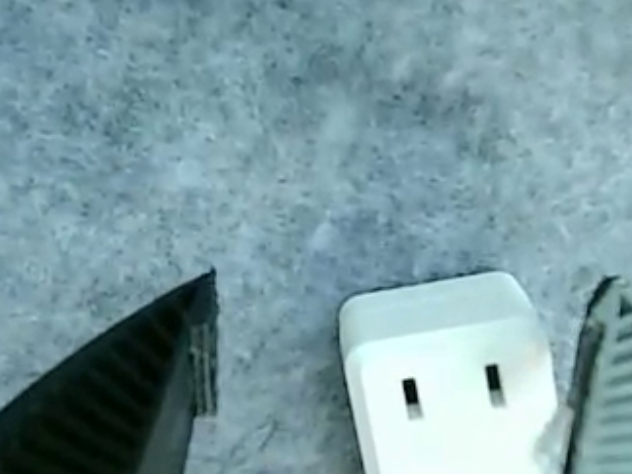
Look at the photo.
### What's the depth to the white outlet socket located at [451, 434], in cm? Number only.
13.2

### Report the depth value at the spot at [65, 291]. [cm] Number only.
13.7

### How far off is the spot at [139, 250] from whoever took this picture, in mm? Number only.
136

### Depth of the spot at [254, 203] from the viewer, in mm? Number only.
135

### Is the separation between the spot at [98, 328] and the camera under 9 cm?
no

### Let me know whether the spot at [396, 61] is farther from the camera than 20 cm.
no

